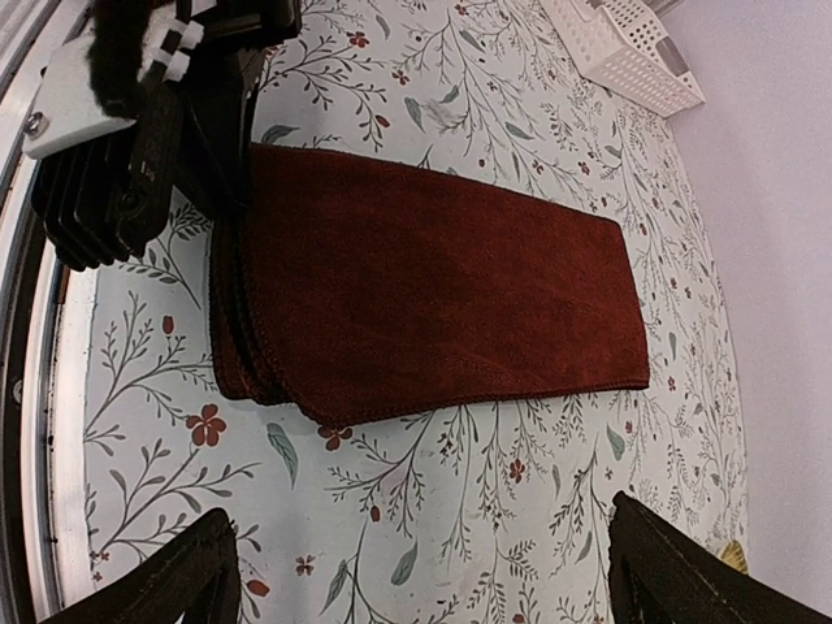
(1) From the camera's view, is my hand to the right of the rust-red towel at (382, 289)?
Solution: yes
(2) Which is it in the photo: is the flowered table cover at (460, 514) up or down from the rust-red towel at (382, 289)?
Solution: down
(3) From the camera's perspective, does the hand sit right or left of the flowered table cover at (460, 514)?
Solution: left
